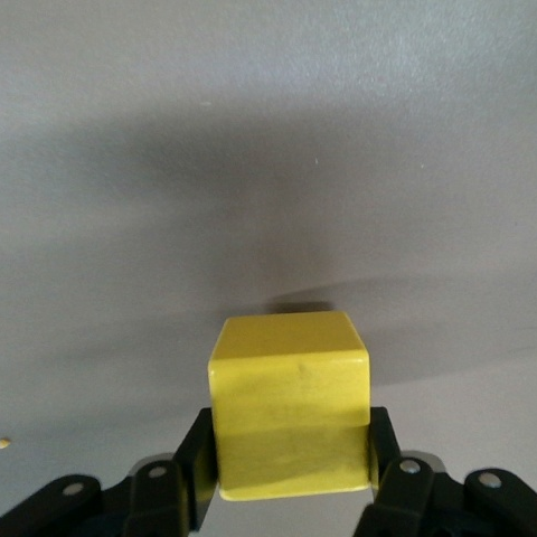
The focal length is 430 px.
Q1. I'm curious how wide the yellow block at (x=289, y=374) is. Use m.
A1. I'd say 0.047 m.

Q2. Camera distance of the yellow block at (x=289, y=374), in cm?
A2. Around 12.9 cm.

